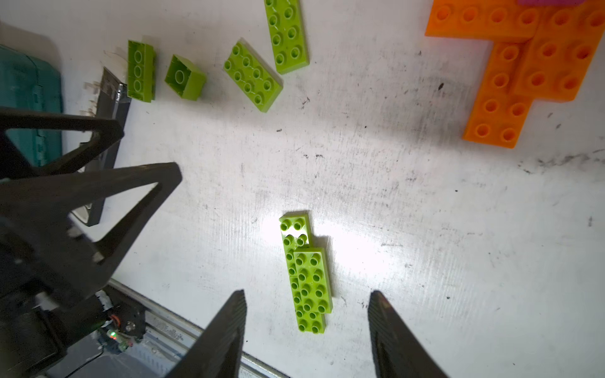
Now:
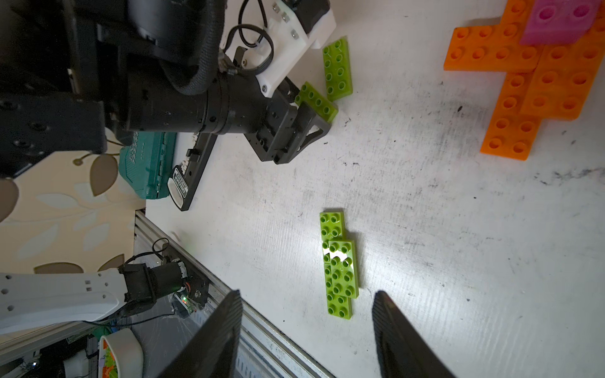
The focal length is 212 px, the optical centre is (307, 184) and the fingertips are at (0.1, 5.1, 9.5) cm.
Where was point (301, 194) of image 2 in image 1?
[253, 196]
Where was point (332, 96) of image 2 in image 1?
[283, 68]
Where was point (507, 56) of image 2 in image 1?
[504, 19]
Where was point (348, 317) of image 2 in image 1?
[322, 331]
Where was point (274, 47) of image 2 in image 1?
out of view
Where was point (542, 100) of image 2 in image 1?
[539, 78]
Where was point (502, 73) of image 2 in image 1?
[490, 43]
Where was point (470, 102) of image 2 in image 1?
[452, 78]
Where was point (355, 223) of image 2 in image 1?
[323, 227]
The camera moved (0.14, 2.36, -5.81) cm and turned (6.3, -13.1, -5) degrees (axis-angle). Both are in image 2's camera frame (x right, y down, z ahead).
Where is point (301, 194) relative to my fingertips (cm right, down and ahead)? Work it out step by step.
Match in image 1: (253, 196)
Lens distortion: small
Corrected for the turn = (253, 196) rotated by (-6.3, 13.1, 5) degrees = (300, 216)
Shift in y = 216 - 194 = 22 px
Pixels from centre = 216 - 184 = 32 px
Depth = (focal length * move down - pixels from centre * move ahead) / shift = (212 * 2.36 - 32 * (-5.81)) / 22 = (500.32 - (-185.92)) / 22 = 686.24 / 22 = 31.2 cm
Right of the camera = (x - centre x) * depth / focal length = (301 - 307) * 31.2 / 212 = -0.9 cm
Down from the camera = (y - centre y) * depth / focal length = (194 - 184) * 31.2 / 212 = 1.5 cm
From the fingertips = (right, down, depth) - fingertips = (-0.9, 1.5, 31.2) - (0.1, 5.1, 9.5) = (-1.0, -3.6, 21.7) cm
Between the fingers? no
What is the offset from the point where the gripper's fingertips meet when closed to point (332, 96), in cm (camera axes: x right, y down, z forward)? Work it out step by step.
Match in image 1: (283, 68)
Lens distortion: small
Corrected for the turn = (283, 68) rotated by (-6.3, 13.1, 5) degrees = (340, 97)
Shift in x = 340 - 332 = 8 px, too small to triangulate
Depth by eye ~ 26.9 cm
Right of the camera ~ 3.2 cm
Down from the camera ~ -10.4 cm
From the fingertips = (right, down, depth) - fingertips = (3.2, -10.4, 26.9) - (0.1, 5.1, 9.5) = (3.1, -15.5, 17.4) cm
Between the fingers? no
